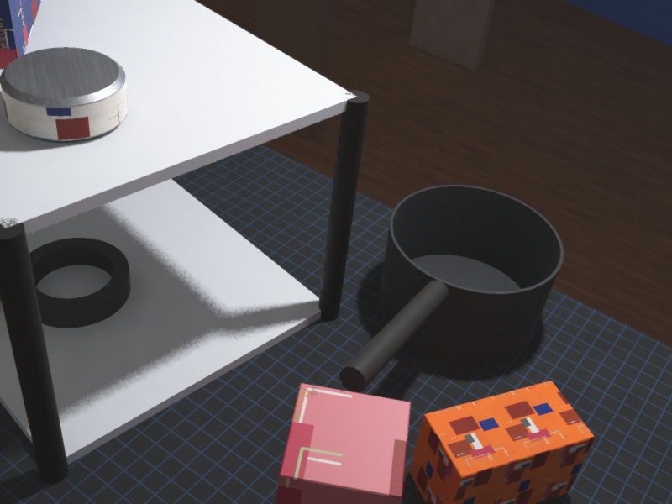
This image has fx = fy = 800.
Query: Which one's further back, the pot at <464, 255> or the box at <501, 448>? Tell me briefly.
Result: That's the pot.
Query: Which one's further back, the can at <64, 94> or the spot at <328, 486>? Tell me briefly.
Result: That's the can at <64, 94>.
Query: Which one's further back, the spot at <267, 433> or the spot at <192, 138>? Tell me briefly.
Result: That's the spot at <267, 433>.
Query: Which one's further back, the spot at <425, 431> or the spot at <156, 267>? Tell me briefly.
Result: That's the spot at <156, 267>.
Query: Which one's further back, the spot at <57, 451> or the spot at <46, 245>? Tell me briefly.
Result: That's the spot at <46, 245>.
